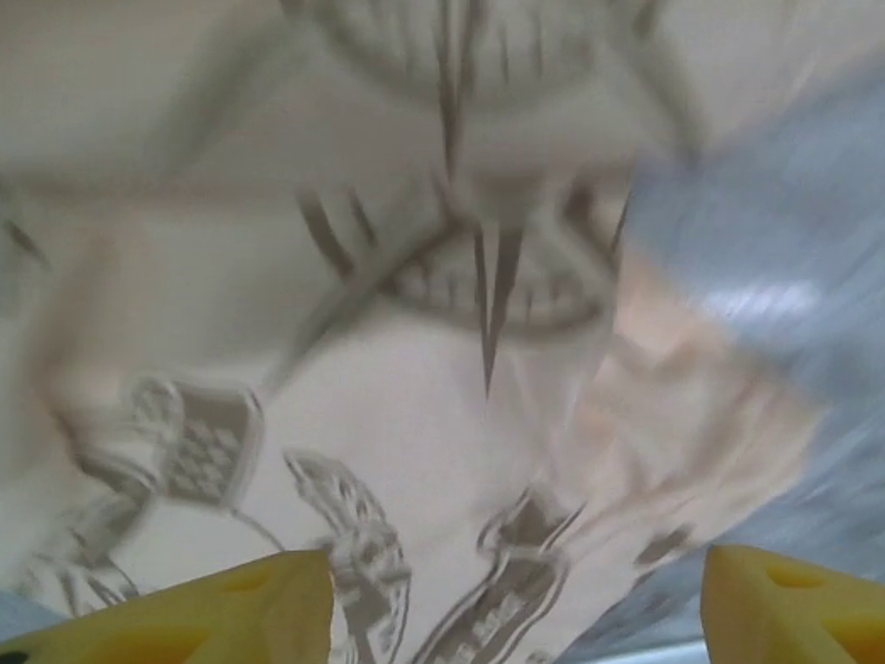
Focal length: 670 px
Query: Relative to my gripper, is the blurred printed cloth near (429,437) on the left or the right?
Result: left
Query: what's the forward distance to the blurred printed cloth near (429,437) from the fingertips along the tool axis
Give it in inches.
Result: 2 inches
